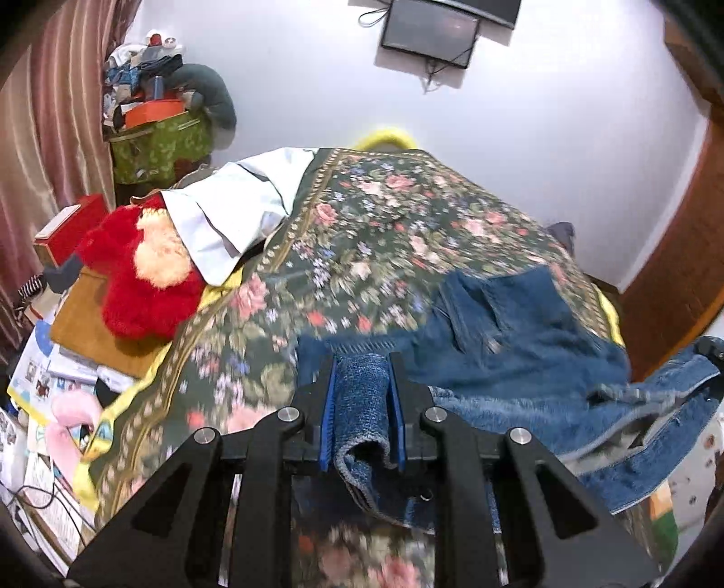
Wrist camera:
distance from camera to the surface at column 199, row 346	26.3cm
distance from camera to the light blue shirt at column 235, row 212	44.9cm
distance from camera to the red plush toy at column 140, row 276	30.6cm
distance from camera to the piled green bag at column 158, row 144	86.4cm
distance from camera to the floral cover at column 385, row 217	52.5cm
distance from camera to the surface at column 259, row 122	120.9cm
